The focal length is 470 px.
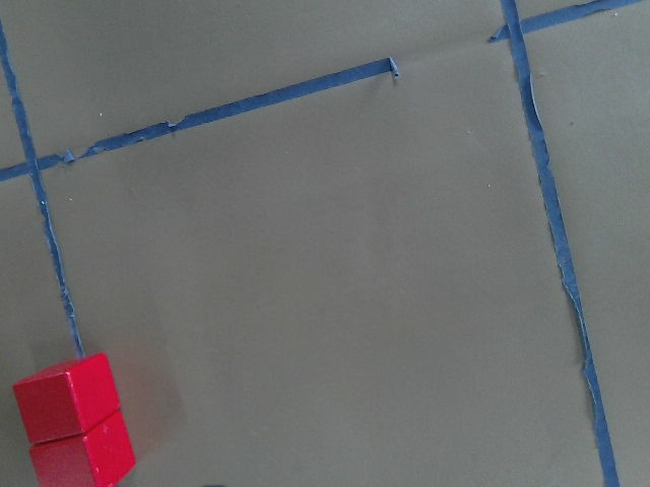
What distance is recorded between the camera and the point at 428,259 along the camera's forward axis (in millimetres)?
357

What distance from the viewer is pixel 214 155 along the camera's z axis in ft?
1.22

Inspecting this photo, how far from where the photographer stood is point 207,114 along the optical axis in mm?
372

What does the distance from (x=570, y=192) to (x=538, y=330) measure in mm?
104

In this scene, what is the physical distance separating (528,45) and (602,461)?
313mm

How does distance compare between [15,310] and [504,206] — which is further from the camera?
[15,310]

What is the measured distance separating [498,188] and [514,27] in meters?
0.12

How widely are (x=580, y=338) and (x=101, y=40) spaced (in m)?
0.44

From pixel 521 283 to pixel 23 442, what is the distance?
1.442 feet

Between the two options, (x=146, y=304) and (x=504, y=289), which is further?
(x=146, y=304)

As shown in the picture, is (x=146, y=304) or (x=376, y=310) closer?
(x=376, y=310)

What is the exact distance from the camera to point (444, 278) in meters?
0.36

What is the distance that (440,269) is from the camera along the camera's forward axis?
0.36m

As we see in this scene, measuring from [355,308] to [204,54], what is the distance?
0.763 ft

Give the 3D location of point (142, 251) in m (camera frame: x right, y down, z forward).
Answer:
(-0.151, 0.007, 0.385)

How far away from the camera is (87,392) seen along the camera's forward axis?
0.36m

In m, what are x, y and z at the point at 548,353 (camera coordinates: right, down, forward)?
(0.166, 0.083, 0.350)

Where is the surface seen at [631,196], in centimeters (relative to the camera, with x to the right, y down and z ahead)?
(21.9, -3.3, 33.6)

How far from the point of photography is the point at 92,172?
15.22 inches

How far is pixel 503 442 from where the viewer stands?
358mm

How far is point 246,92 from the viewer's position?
0.37 m
